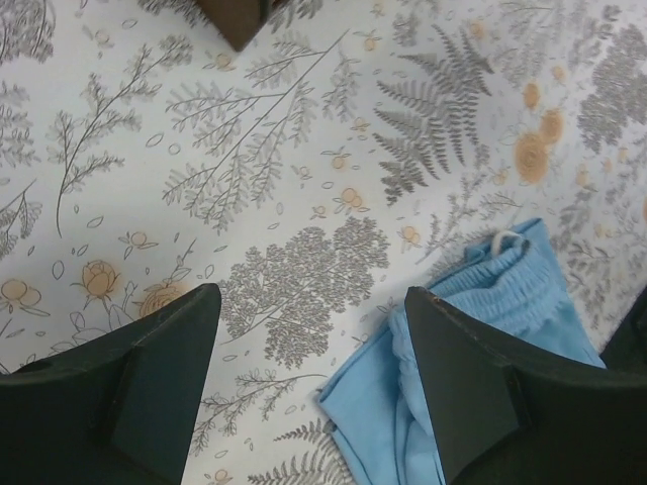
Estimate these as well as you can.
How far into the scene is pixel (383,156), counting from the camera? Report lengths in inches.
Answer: 11.4 in.
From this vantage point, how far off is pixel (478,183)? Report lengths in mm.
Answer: 333 mm.
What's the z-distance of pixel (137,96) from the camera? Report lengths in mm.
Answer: 218 mm.
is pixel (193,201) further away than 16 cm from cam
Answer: Yes.
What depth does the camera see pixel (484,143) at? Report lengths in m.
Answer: 0.334 m.
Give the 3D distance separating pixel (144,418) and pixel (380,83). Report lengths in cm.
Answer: 26.7 cm.
